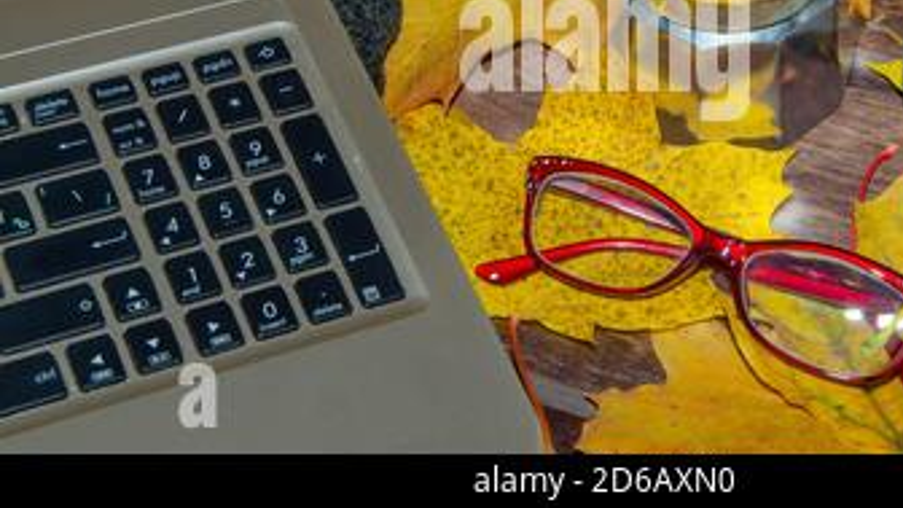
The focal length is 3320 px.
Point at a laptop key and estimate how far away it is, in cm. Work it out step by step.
Pixel: (364, 259)
Edge pixels: (342, 213), (388, 302)
Apparent size = sqrt((388 - 342)**2 + (302 - 213)**2) = 100 px
True size ~ 3.0 cm
Distance = focal length * true size / apparent size = 3320 * 3.0 / 100 = 99.6 cm
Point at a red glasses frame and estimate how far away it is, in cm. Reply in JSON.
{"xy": [729, 264], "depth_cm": 104.4}
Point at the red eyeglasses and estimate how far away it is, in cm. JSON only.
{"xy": [761, 278], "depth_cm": 104.3}
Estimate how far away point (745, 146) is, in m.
1.072
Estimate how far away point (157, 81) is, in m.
1.025
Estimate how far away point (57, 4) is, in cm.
105.1
